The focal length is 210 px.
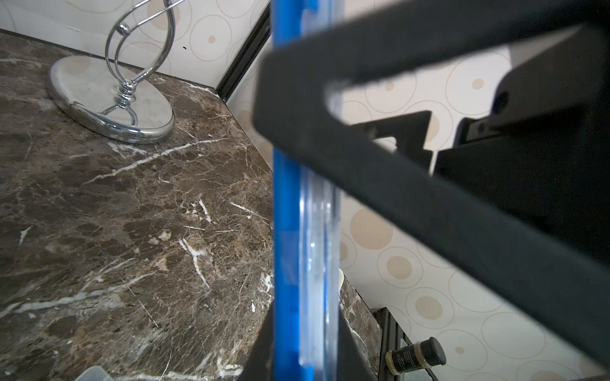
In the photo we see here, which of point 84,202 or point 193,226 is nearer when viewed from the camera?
point 84,202

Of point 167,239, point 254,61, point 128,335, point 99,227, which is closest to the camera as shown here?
point 128,335

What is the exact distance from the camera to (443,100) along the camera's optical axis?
0.432 metres

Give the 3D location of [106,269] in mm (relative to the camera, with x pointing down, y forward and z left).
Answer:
(73, 209, 193)

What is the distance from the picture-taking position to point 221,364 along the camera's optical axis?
0.233 metres

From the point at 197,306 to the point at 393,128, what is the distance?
26.8 centimetres

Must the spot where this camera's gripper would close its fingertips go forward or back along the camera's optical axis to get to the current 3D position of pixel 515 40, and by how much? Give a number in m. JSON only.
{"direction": "back", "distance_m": 0.064}

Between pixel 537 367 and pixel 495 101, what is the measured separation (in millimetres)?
678

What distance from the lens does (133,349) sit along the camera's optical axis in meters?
0.192

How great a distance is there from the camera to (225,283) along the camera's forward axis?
0.944ft

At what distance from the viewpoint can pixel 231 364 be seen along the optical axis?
0.240 metres

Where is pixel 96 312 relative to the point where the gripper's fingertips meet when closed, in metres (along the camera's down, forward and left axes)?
(0.051, 0.093, 0.182)

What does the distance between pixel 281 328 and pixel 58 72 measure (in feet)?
1.346

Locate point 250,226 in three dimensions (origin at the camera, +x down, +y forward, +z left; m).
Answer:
(0.061, 0.379, 0.092)

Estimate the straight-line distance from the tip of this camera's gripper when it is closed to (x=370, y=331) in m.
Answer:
0.455

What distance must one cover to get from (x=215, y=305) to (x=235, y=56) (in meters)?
0.568

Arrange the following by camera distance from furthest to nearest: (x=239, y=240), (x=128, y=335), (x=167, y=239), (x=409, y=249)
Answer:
(x=409, y=249)
(x=239, y=240)
(x=167, y=239)
(x=128, y=335)

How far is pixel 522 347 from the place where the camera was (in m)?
0.455

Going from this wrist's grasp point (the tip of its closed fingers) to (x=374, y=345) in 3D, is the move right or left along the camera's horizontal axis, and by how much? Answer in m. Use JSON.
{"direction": "right", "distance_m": 0.149}

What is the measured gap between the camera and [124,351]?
187mm

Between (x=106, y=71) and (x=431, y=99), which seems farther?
(x=431, y=99)

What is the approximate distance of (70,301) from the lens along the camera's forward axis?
181mm

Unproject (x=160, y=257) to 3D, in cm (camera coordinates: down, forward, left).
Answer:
(7.4, 24.9, 16.6)

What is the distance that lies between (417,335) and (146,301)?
607 mm

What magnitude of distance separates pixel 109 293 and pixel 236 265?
14.3 cm

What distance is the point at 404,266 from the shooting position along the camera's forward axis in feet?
1.717
